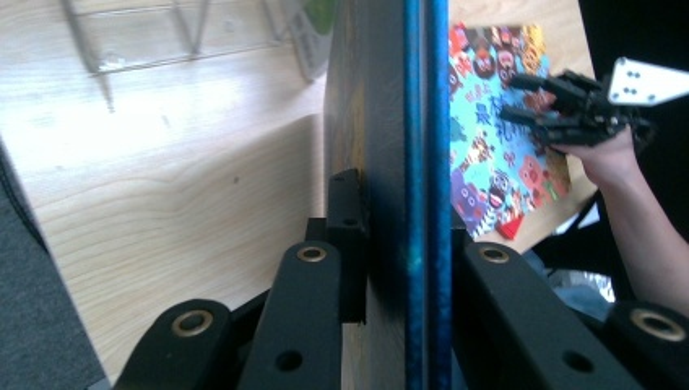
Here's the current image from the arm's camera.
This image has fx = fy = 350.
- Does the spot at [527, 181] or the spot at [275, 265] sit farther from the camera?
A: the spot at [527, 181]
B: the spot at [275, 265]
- A: the spot at [527, 181]
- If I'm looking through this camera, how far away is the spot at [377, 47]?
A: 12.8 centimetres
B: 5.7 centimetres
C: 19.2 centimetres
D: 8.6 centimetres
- D: 8.6 centimetres
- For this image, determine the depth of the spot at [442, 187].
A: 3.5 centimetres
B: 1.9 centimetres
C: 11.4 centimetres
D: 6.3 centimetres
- D: 6.3 centimetres
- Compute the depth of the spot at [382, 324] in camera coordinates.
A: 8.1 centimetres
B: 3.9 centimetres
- A: 8.1 centimetres
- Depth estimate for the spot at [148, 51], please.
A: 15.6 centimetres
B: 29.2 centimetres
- B: 29.2 centimetres
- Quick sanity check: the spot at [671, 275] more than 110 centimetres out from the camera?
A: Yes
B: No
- B: No
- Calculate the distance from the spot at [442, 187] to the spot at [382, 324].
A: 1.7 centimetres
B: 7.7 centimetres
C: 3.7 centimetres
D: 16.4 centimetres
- C: 3.7 centimetres
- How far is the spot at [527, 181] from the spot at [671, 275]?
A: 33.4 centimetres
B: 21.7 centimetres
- B: 21.7 centimetres
